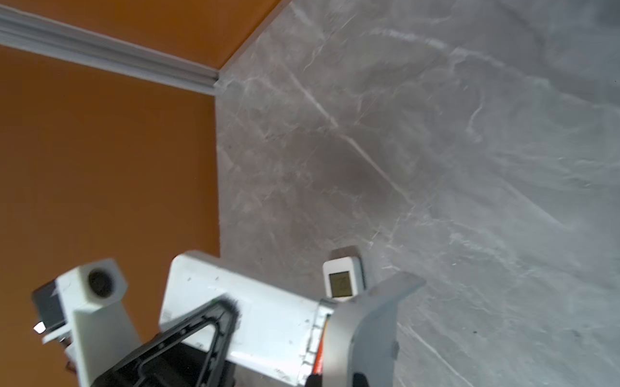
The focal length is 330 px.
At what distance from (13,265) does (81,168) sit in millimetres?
178

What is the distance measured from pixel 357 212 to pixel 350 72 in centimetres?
15.9

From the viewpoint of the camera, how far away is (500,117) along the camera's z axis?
25.4 centimetres

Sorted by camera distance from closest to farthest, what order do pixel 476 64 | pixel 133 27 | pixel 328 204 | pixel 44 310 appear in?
pixel 44 310
pixel 476 64
pixel 328 204
pixel 133 27

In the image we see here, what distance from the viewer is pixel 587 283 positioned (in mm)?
202

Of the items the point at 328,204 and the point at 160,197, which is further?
the point at 160,197

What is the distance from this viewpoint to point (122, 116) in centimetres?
68.7

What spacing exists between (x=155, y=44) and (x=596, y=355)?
2.598 feet

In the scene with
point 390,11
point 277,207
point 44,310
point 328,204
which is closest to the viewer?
point 44,310

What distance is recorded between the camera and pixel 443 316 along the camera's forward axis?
286 millimetres

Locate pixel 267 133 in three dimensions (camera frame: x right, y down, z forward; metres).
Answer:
(-0.068, -0.093, 0.556)

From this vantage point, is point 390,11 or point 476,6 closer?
point 476,6

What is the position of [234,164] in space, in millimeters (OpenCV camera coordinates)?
(-146, -53, 661)

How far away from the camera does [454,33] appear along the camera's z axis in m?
0.289

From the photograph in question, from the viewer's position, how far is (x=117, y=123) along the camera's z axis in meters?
0.679

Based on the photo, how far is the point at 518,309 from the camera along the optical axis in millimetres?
236

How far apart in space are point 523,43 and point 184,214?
660 mm

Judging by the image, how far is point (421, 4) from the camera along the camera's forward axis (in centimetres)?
31.9

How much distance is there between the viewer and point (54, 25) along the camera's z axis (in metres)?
0.618

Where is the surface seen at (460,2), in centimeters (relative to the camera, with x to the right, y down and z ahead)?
(13.5, -15.9, 28.5)

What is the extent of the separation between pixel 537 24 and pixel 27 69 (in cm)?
76.0

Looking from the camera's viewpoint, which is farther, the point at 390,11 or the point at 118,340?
the point at 390,11
